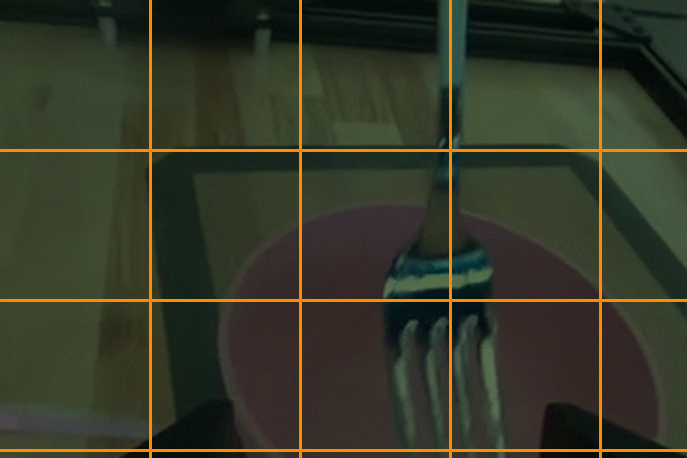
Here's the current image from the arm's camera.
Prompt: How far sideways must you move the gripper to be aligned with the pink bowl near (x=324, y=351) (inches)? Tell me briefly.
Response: Probably 0.5 inches to the left.

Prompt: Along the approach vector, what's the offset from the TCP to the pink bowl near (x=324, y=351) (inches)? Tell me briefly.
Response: Approx. 6.2 inches.

